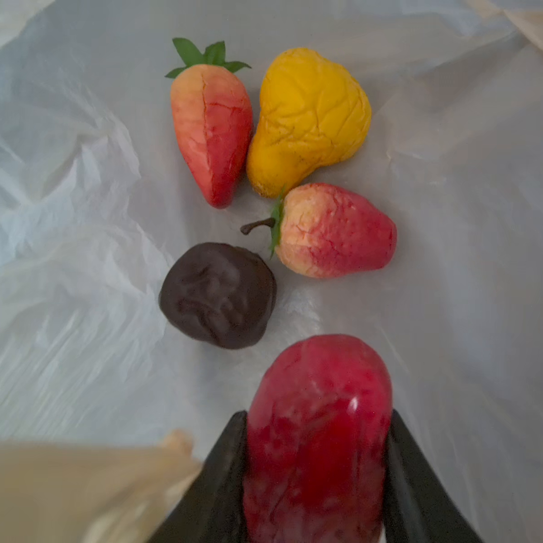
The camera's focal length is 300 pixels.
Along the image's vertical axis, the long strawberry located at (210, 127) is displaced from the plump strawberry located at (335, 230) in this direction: up.
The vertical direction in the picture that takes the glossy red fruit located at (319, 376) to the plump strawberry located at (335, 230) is up.
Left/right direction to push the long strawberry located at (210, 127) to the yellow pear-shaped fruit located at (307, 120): right.
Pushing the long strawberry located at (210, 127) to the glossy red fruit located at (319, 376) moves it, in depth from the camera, closer
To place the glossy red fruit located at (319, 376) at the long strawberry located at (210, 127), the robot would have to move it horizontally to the left in the image.
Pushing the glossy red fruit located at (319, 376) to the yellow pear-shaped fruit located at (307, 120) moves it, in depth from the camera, farther
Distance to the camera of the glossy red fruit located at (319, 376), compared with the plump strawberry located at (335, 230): closer.
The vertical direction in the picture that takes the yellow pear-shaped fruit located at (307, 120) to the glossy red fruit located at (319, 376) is down.
